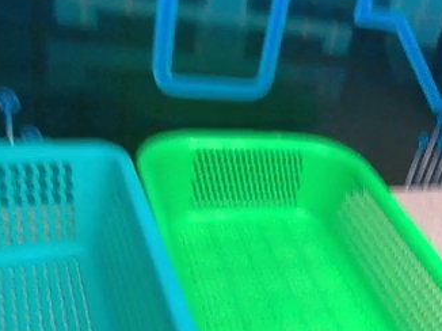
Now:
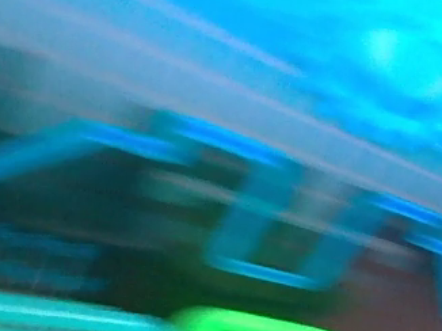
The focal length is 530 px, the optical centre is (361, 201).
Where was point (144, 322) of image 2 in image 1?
[96, 146]
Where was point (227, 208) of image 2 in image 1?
[138, 17]
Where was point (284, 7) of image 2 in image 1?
out of view
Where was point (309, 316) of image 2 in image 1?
[278, 129]
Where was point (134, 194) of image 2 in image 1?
[38, 21]
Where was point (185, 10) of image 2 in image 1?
out of view
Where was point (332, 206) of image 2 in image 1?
out of view
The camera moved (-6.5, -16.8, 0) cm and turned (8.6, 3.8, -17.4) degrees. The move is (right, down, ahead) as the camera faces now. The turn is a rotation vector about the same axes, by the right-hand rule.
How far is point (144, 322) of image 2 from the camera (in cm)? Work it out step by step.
Match in image 1: (96, 146)
Lens distortion: small
Without the rotation = (96, 146) rotated by (-8.6, -3.8, 17.4) degrees = (73, 141)
Parallax in y = 141 - 322 = -181 px
Pixels from centre = 141 - 201 = -60 px
Depth = (focal length * move down - pixels from centre * move ahead) / parallax = (530 * (-16.8) - (-60) * 0) / (-181) = (-8904 - 0) / (-181) = -8904 / (-181) = 49.2 cm
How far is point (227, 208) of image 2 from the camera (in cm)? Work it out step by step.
Match in image 1: (138, 17)
Lens distortion: small
Without the rotation = (138, 17) rotated by (-8.6, -3.8, 17.4) degrees = (161, 37)
Parallax in y = 37 - 208 = -171 px
Pixels from centre = 37 - 201 = -164 px
Depth = (focal length * move down - pixels from centre * move ahead) / parallax = (530 * (-16.8) - (-164) * 0) / (-171) = (-8904 - 0) / (-171) = -8904 / (-171) = 52.1 cm
